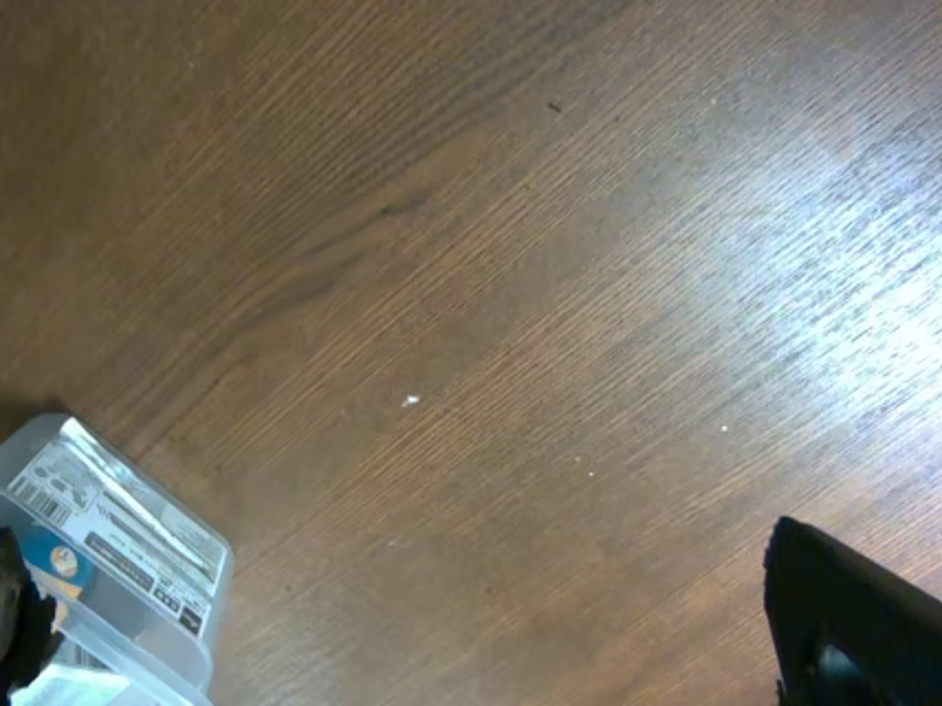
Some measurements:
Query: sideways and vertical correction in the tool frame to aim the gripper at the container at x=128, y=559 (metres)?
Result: Left: 0.092 m and down: 0.128 m
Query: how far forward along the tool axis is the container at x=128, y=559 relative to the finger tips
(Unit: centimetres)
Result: 13.4 cm
